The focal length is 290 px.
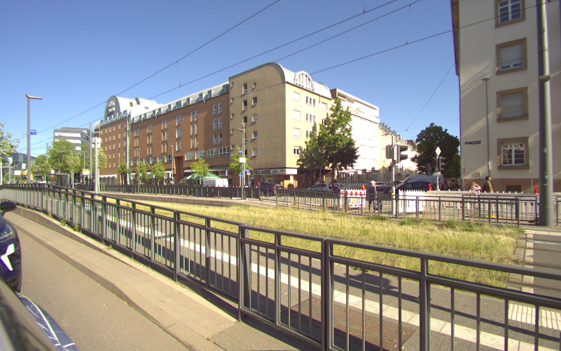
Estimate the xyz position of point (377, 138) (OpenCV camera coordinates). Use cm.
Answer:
(2457, -840, 7053)

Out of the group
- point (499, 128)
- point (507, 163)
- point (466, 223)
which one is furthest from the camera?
point (507, 163)

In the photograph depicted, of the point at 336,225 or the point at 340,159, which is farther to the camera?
the point at 340,159

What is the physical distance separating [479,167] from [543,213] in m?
10.1

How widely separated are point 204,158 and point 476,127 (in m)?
46.6

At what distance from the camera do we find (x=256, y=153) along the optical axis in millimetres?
47220

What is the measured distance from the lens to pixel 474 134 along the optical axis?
20.6 meters

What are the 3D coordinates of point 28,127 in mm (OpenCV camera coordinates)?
(-10537, -1938, 12389)

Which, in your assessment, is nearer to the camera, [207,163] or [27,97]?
[27,97]

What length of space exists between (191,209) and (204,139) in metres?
43.9

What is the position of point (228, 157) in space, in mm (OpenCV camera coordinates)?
(-8760, -3078, 53050)

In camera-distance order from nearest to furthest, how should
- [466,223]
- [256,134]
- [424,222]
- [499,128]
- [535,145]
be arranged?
[466,223] < [424,222] < [535,145] < [499,128] < [256,134]

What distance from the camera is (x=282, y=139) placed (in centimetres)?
4323

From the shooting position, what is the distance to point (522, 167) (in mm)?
18815

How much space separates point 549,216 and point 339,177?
56.6m

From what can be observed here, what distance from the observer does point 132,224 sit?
7932mm

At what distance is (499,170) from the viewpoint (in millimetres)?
19660

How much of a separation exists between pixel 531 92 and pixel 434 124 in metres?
38.9

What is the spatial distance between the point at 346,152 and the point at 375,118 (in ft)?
100

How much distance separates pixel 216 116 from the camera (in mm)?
55194

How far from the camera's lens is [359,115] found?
63.1 meters

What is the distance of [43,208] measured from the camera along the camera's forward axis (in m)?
9.40

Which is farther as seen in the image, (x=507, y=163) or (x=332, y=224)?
(x=507, y=163)
